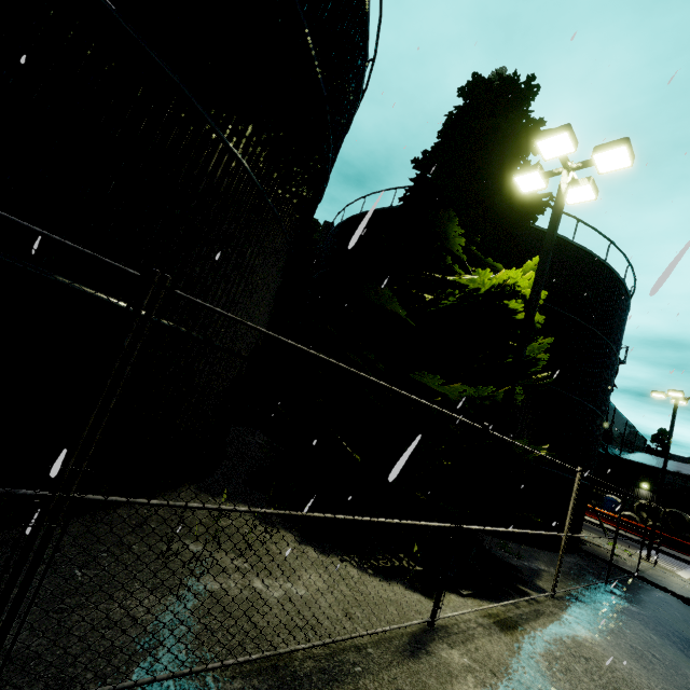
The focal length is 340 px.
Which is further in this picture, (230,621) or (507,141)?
(507,141)

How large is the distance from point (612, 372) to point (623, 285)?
4094 mm

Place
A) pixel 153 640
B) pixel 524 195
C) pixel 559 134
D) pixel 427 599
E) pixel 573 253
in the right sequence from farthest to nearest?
pixel 573 253
pixel 524 195
pixel 559 134
pixel 427 599
pixel 153 640

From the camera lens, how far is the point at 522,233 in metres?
14.3

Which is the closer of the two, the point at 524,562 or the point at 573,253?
the point at 524,562

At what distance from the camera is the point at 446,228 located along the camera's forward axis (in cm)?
930

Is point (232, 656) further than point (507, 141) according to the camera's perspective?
No

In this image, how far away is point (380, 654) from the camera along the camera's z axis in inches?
165

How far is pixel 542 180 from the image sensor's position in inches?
355

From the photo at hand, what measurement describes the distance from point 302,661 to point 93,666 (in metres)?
1.96

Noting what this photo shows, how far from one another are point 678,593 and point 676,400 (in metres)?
12.7

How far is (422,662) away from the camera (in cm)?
434

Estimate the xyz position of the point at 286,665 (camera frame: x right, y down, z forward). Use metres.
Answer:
(-0.60, 3.30, 3.55)

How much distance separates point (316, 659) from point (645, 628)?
989 centimetres

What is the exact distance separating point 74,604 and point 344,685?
9.27 ft

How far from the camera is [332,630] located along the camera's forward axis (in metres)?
4.35

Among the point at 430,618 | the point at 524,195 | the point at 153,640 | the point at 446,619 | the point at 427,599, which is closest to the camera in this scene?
the point at 153,640

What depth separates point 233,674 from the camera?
3.23 metres

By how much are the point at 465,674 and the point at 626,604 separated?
9218 millimetres

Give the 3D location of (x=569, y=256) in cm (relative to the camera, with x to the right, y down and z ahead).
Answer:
(943, -373, 1448)

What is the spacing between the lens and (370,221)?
17.1 metres

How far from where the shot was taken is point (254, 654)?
11.6ft

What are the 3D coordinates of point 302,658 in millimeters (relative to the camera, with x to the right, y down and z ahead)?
(-459, 3378, 3721)
